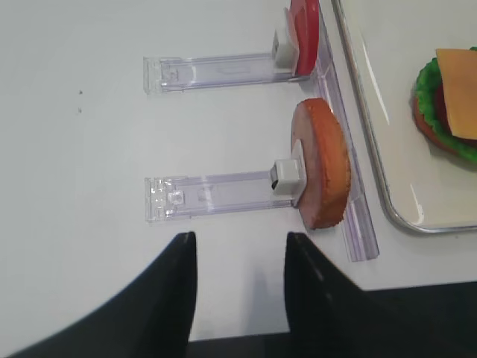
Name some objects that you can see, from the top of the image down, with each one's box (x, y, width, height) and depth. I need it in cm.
- white tray: [335, 0, 142, 233]; 32.2 cm
- clear acrylic rack: [144, 14, 235, 248]; 31.2 cm

